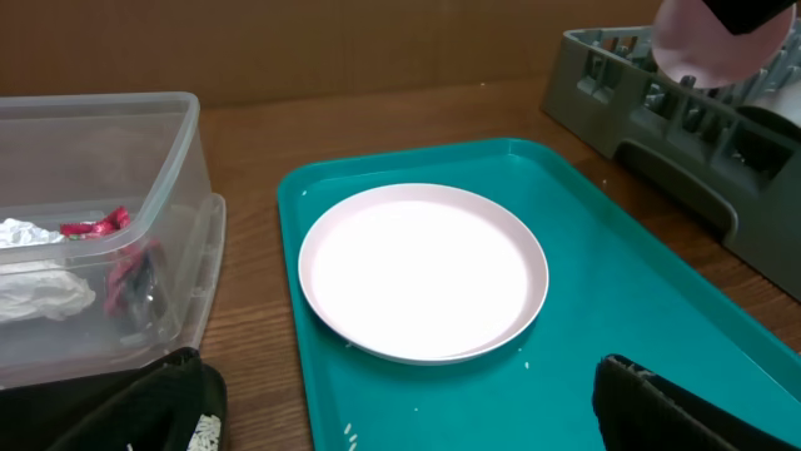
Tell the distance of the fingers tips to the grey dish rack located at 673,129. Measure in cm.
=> It measures 43.6 centimeters.
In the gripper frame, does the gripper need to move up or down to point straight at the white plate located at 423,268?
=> Move down.
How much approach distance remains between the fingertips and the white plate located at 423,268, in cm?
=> Around 20.3 centimeters to go.
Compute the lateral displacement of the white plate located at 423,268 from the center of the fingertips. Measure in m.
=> That's 0.018 meters to the right.
